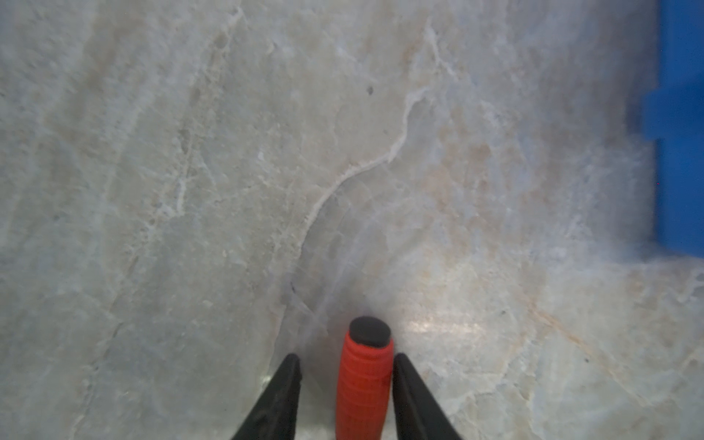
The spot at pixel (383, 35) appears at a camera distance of eighty-five millimetres.
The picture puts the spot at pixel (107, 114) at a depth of eighty-four millimetres.
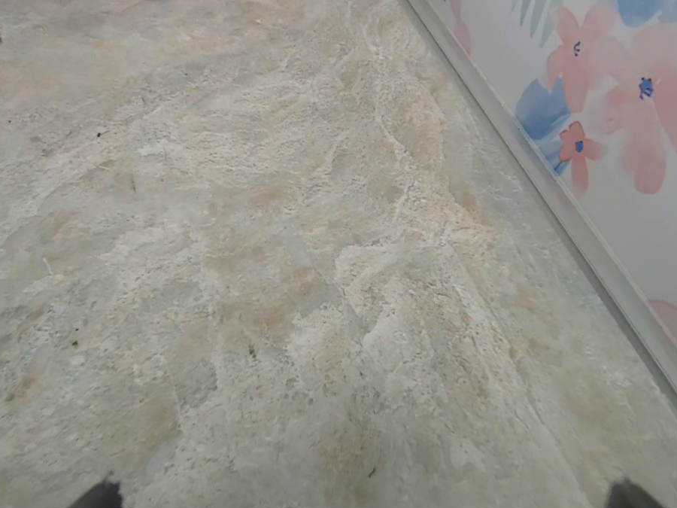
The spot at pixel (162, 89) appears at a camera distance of three hundred thirty-nine millimetres.
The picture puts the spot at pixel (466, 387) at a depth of two hundred forty-four millimetres.
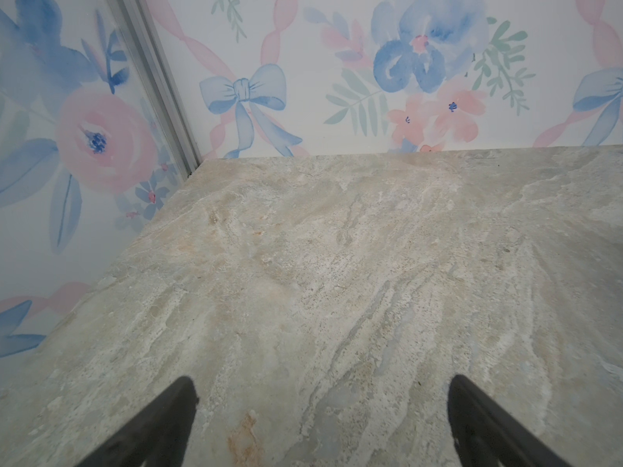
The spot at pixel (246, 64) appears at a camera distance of four hundred eight millimetres.
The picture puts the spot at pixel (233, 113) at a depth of four hundred fifty-one millimetres.
